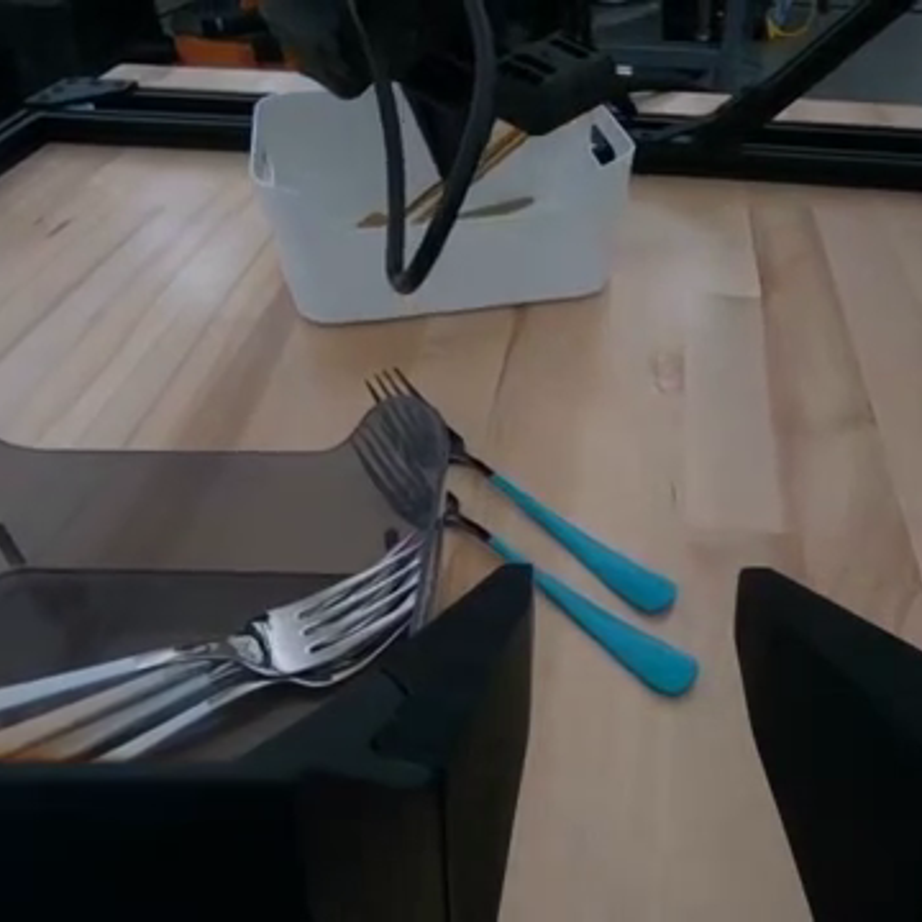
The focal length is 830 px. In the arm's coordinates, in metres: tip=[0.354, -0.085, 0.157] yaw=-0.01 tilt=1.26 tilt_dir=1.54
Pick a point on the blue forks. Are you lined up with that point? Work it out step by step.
Blue forks: pixel (610, 567)
Where the gripper would land if lowered vertically: below the image
Error right in the image ≈ 0.012 m
Error up in the image ≈ 0.156 m
Image right, in the arm's axes = (cos(yaw), sin(yaw)) = (cos(-0.01), sin(-0.01)) = (1.000, -0.010)
Image up, in the arm's axes = (-sin(yaw), cos(yaw)) = (0.010, 1.000)
Move = error right × image right + error up × image up = 0.012 × (1.000, -0.010) + 0.156 × (0.010, 1.000) = (0.014, 0.156) m
Goal = tip + move = (0.354, -0.085) + (0.014, 0.156) = (0.368, 0.071) m
Distance to move = √(0.014² + 0.156²) = 0.157 m
Lined up (within 0.02 m)? 0.157 ≥ 0.02, so no
